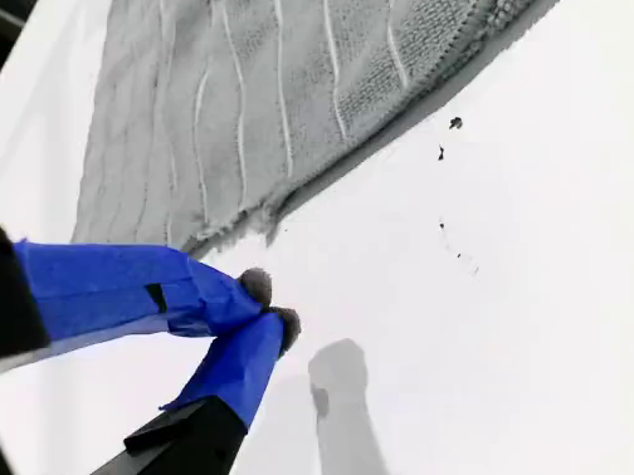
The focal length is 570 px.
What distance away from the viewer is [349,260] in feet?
0.536

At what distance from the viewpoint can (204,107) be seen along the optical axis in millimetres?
260

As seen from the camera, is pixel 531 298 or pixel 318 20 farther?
pixel 318 20

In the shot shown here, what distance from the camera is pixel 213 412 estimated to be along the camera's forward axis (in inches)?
3.77

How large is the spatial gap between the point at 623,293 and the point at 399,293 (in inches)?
2.10

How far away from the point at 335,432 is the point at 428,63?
102 mm

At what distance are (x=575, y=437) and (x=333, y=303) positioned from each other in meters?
0.074

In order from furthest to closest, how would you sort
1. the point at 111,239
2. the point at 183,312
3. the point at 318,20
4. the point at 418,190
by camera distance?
the point at 111,239, the point at 318,20, the point at 418,190, the point at 183,312

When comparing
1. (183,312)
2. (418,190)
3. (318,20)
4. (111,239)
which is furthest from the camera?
(111,239)

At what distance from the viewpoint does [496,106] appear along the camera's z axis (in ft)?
0.473

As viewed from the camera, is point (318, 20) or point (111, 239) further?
point (111, 239)

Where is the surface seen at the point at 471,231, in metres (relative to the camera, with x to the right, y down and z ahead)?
(0.037, -0.001, 0.137)

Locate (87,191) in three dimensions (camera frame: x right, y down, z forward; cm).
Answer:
(-13.7, -2.7, 34.4)

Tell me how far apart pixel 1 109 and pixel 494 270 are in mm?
677

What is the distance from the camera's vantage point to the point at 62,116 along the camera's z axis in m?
0.447

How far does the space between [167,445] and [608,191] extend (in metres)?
0.097

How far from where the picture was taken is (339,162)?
0.590 feet

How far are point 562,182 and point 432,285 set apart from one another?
3.8 cm

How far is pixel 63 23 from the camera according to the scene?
551 mm

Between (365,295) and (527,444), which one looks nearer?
(527,444)

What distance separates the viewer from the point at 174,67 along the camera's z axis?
0.305 meters

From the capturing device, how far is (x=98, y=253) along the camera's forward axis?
0.297 ft

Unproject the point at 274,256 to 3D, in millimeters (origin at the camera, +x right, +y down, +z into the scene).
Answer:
(-14, 7, 189)
